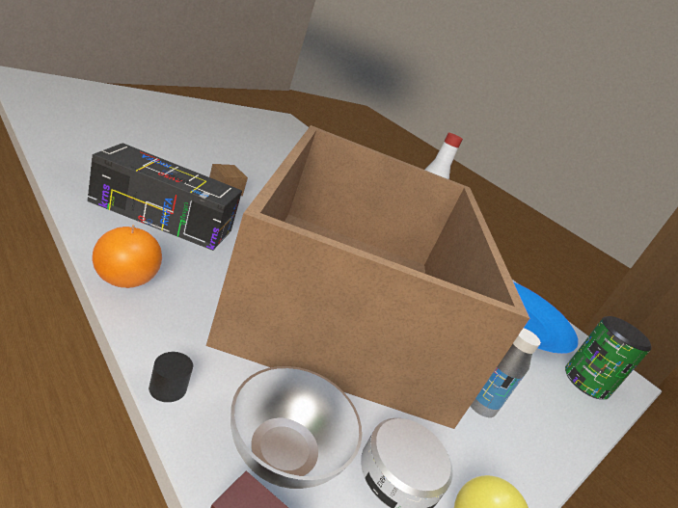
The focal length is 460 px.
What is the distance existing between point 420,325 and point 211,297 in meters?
0.270

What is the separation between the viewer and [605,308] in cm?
255.9

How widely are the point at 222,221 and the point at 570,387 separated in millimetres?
577

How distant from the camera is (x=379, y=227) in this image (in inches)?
33.37

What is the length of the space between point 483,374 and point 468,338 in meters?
0.051

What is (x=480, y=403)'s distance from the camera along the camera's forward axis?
565 millimetres

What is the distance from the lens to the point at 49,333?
56.52 inches

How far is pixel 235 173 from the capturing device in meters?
0.837

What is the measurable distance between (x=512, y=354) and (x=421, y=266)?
346mm

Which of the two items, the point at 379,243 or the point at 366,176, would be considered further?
the point at 379,243

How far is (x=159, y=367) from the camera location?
42.8 cm

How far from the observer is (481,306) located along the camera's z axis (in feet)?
1.491

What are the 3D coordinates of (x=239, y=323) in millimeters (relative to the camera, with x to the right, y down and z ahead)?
(-106, 74, 495)

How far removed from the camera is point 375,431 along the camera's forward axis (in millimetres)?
448

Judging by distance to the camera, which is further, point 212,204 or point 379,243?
point 379,243

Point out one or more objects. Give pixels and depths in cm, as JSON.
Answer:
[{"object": "bottle", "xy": [506, 375], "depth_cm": 53.8}, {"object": "can", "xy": [406, 467], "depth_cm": 42.2}]

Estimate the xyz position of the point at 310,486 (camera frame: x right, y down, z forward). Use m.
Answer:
(-0.023, 0.188, 0.376)

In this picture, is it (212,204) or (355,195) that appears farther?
(355,195)
